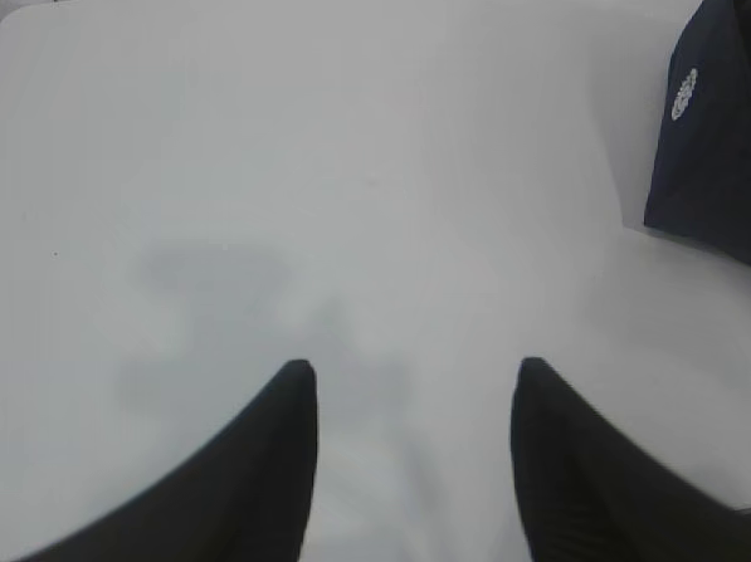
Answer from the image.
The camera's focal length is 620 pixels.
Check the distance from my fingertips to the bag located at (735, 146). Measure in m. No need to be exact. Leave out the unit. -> 0.29
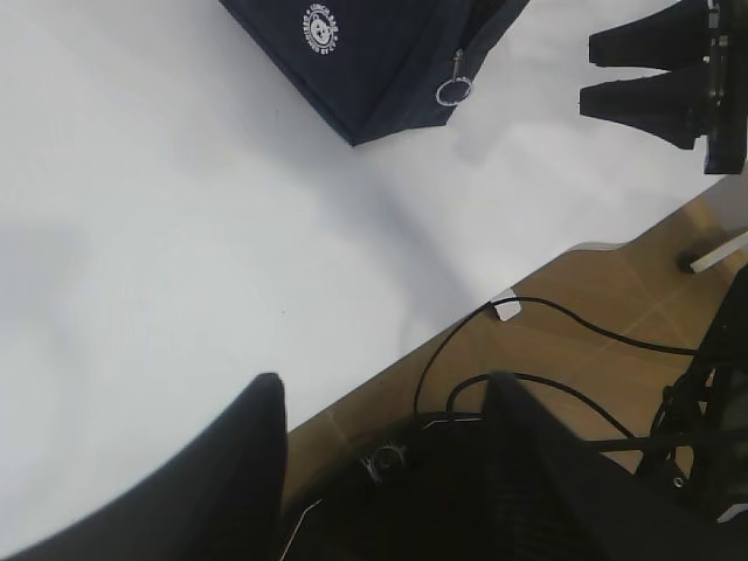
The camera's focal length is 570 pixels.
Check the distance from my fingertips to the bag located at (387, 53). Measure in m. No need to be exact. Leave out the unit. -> 0.33
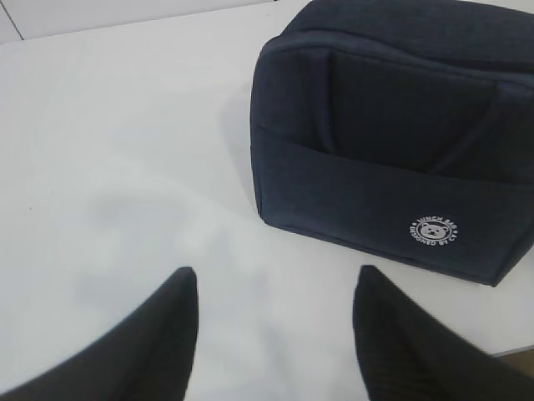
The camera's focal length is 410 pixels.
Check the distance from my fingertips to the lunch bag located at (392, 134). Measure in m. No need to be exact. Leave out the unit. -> 0.18
